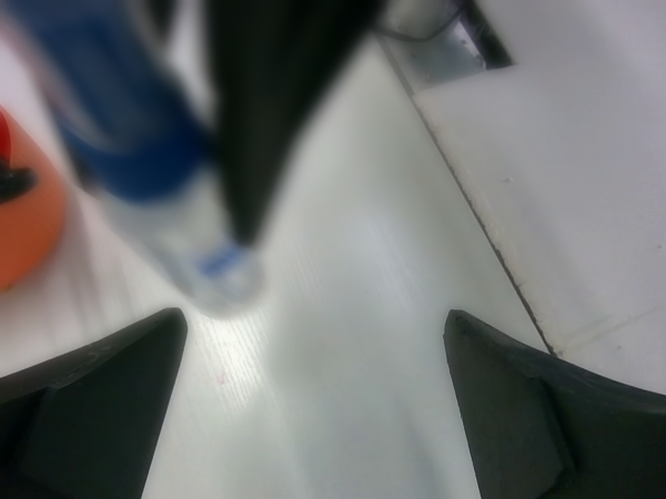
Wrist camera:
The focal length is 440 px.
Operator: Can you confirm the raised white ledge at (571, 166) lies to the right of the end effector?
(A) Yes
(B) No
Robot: A
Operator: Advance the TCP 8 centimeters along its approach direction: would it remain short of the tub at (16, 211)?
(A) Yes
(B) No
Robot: A
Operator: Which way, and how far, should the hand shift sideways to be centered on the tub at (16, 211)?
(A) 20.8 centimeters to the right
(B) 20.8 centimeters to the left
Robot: B
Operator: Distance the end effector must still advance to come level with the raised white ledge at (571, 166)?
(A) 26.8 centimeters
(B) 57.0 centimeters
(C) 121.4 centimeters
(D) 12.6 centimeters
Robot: A
